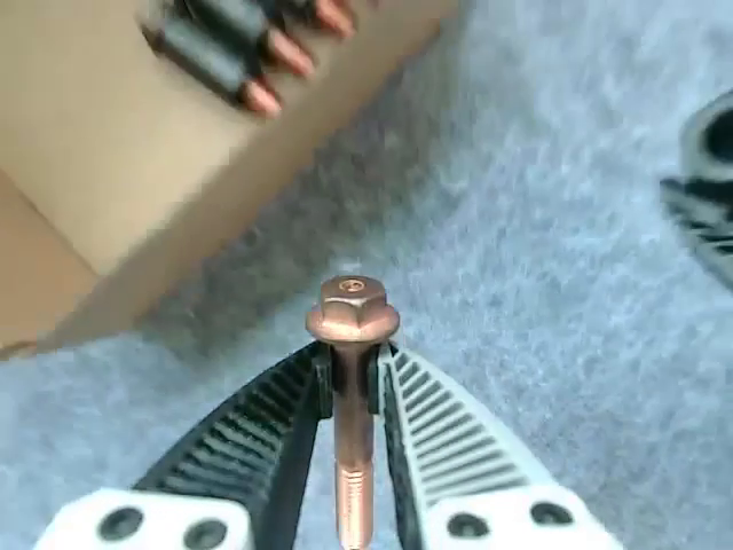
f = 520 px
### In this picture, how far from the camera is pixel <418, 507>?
0.077 m

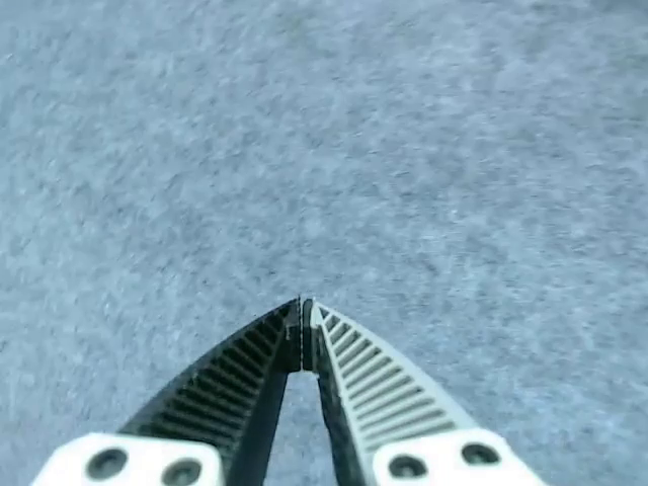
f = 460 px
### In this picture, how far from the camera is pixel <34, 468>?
0.234 m

